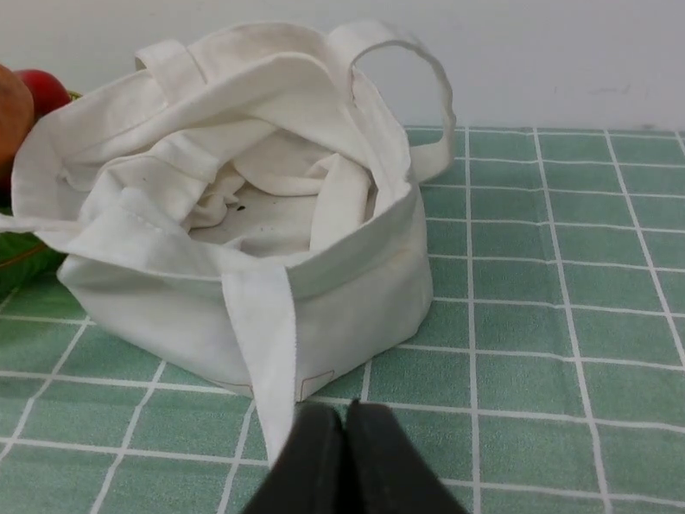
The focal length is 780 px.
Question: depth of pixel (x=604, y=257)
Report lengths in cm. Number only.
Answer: 43.2

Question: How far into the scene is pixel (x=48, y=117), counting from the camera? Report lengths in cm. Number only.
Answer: 41.2

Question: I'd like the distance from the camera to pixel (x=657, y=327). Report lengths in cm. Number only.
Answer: 38.3

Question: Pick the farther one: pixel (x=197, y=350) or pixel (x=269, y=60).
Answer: pixel (x=269, y=60)

